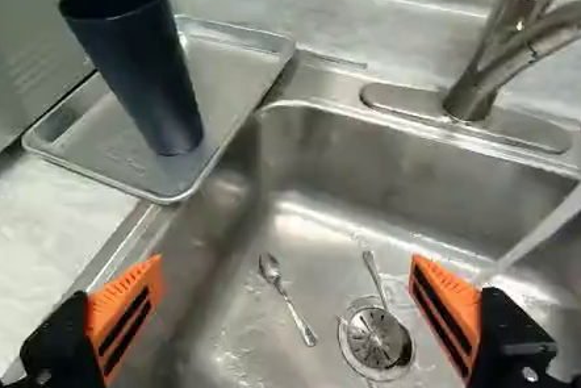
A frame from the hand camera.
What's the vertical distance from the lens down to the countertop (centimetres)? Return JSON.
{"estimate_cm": 29.7}
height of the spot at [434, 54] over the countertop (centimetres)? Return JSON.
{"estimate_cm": 2.5}
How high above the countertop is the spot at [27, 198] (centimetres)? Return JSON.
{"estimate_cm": 0.0}
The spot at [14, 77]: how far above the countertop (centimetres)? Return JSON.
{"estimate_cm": 8.4}
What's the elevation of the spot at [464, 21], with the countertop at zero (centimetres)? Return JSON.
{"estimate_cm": 7.1}
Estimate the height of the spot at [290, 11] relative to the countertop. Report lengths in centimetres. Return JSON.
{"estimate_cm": 4.2}
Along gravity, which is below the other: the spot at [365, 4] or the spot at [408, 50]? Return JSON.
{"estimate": "spot at [408, 50]"}
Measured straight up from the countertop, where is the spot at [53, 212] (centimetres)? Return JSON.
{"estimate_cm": 0.0}
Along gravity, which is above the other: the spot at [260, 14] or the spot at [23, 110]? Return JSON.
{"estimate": "spot at [23, 110]"}
